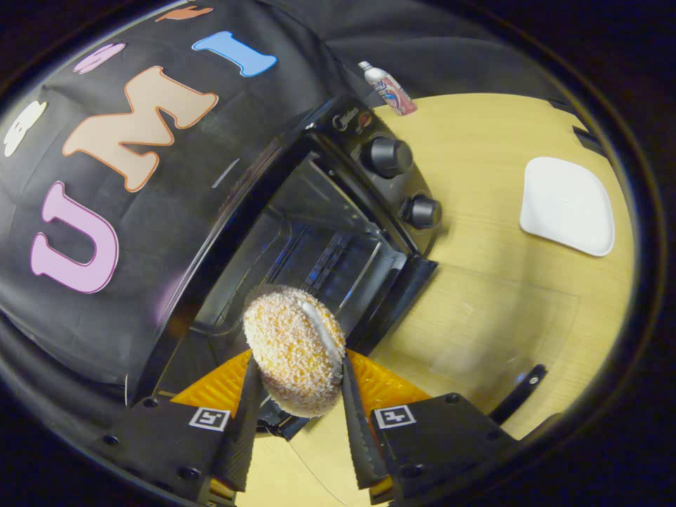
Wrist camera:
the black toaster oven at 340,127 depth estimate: 0.13 m
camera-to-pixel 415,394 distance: 0.08 m
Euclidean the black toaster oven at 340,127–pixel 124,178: 0.55 m
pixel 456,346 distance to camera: 0.18 m
